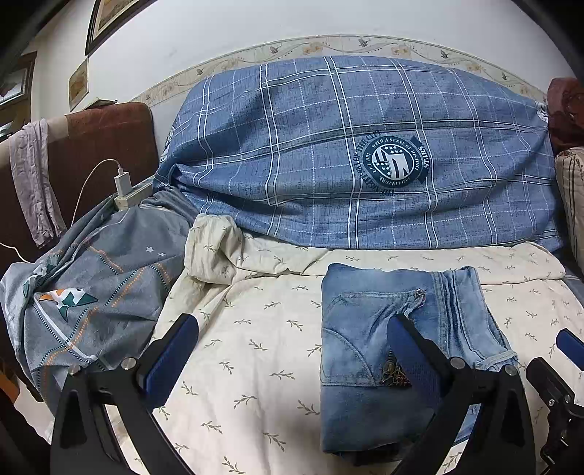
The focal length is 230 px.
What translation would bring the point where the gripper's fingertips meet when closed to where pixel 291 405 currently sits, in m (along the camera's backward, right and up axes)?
(-0.057, 0.000, -0.121)

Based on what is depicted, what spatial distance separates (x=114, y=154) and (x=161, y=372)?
869mm

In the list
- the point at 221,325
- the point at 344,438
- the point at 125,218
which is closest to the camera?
the point at 344,438

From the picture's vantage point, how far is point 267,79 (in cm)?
39.7

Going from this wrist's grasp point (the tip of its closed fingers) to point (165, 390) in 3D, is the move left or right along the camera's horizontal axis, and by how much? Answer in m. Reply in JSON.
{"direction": "left", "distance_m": 0.050}

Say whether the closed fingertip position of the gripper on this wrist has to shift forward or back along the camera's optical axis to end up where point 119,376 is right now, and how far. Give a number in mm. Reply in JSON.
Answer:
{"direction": "back", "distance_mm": 76}

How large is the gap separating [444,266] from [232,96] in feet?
1.87

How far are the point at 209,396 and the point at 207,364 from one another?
0.152 feet

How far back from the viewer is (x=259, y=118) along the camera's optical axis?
430mm

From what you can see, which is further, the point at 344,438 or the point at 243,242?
the point at 243,242

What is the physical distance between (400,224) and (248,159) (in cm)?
34.9

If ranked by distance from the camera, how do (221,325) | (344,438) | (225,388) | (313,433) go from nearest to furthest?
1. (344,438)
2. (313,433)
3. (225,388)
4. (221,325)

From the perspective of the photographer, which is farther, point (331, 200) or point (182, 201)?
point (182, 201)

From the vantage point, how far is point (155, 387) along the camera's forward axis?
0.198 ft

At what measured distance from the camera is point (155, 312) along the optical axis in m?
0.28

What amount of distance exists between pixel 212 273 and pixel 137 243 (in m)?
0.17

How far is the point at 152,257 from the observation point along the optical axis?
350 mm

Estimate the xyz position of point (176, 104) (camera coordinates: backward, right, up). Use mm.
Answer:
(-689, -475, 607)

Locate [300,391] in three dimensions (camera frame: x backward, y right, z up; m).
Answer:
(-0.202, 0.010, -0.146)

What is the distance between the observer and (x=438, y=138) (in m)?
0.35

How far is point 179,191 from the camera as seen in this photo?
481mm

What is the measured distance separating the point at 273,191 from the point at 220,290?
0.654 ft

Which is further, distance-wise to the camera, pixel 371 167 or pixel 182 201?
pixel 182 201

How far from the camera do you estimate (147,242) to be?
0.37m

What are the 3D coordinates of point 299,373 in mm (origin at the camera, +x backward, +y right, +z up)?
(-221, 9, -135)

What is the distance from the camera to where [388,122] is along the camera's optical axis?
1.221 feet

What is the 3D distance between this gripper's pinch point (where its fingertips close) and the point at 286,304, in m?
0.20
